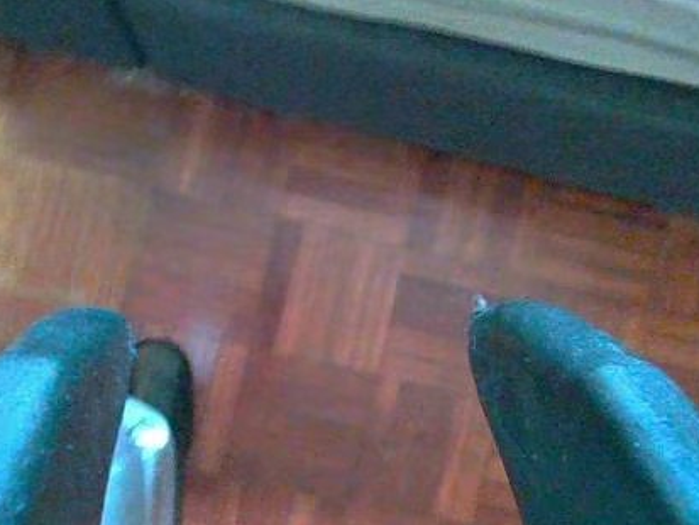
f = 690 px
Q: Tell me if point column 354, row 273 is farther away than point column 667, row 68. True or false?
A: True.
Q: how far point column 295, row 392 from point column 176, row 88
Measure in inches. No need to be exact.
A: 13 inches.
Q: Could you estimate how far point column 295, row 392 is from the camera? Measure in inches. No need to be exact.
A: 27 inches.
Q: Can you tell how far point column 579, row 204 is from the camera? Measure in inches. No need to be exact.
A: 28 inches.
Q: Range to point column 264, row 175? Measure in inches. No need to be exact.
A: 27 inches.
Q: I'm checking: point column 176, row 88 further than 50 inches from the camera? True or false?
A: False.
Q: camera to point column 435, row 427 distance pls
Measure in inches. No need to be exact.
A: 28 inches.
